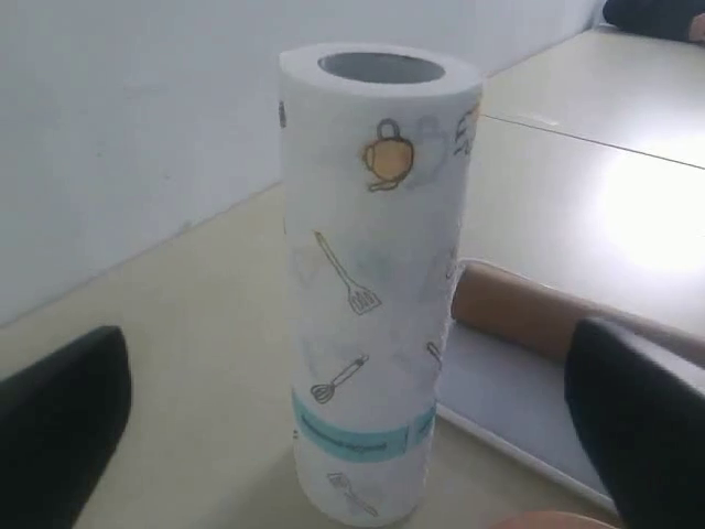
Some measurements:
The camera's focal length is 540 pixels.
<question>What is the distance between the camera and the paper towel roll seen at (375, 276)? Round it.</question>
<answer>The depth is 21 centimeters.</answer>
<question>Which lies at a shorter distance from the camera: the surface at (362, 20) or the surface at (199, 277)?</question>
<answer>Should be the surface at (199, 277).</answer>
<question>What's the depth of the surface at (212, 476) in this frame? Round it.</question>
<answer>33 centimeters from the camera.</answer>
<question>How far off is the surface at (337, 505) from whoever took this picture? Round it.</question>
<answer>Depth: 30 centimeters.</answer>
<question>Is the surface at (609, 153) at a shallower depth than the surface at (93, 32)?</question>
<answer>No</answer>
<question>Estimate how far from the lens the surface at (609, 416) is. Round it.</question>
<answer>About 11 centimeters.</answer>
